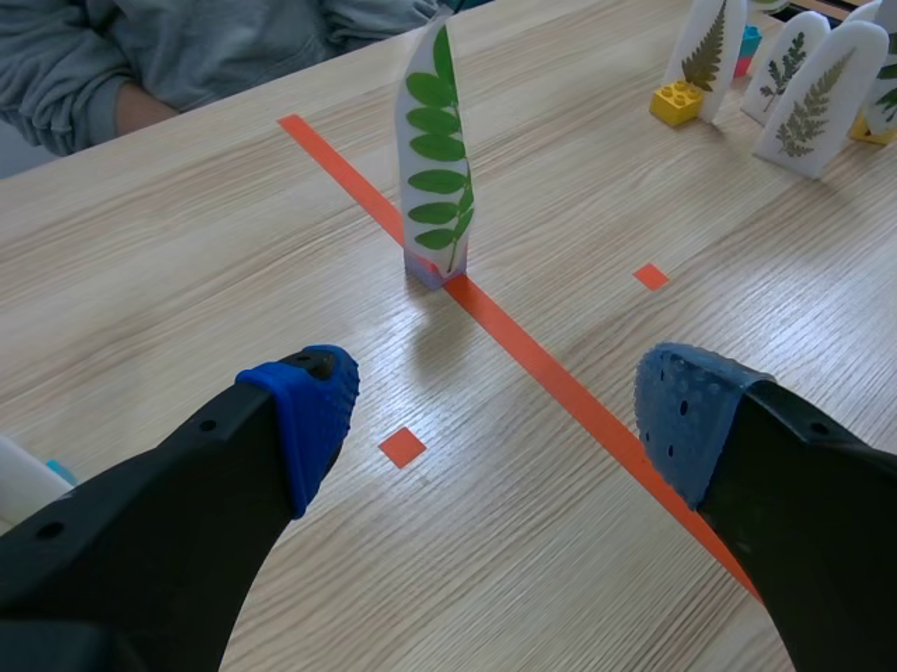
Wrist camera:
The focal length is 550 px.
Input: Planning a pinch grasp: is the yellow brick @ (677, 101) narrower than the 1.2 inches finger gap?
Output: no
